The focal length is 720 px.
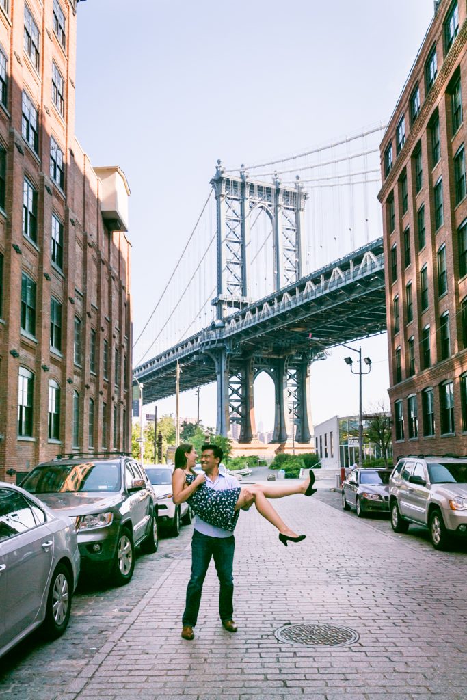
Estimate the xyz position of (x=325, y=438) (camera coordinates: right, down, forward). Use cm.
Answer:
(947, 916, 7425)

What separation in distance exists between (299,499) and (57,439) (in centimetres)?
1071

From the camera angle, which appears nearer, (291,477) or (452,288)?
(452,288)

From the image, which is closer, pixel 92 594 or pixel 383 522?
pixel 92 594

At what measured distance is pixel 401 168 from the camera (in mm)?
36344

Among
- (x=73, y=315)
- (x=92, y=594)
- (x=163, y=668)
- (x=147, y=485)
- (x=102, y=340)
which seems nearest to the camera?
(x=163, y=668)

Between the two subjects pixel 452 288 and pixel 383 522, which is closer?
pixel 383 522

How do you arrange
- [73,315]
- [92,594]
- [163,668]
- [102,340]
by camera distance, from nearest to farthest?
[163,668], [92,594], [73,315], [102,340]

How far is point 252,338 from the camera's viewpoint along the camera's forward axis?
232ft

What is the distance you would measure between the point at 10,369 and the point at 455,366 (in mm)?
16221

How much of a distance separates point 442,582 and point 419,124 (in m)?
27.7

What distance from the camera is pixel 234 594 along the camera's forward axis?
27.5 feet

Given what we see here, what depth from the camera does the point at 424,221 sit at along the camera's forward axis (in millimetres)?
32312

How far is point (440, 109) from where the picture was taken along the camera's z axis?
29531mm

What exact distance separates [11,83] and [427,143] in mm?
18675

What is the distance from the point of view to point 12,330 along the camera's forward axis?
65.0 feet

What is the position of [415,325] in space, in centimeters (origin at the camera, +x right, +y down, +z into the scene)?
(845, -116, 3334)

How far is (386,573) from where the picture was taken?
9.80 metres

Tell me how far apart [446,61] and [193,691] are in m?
28.6

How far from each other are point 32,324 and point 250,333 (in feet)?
155

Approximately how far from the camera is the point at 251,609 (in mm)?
7512

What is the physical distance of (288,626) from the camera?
6.70m

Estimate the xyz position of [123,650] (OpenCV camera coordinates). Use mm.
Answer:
(-916, 2501, 5977)
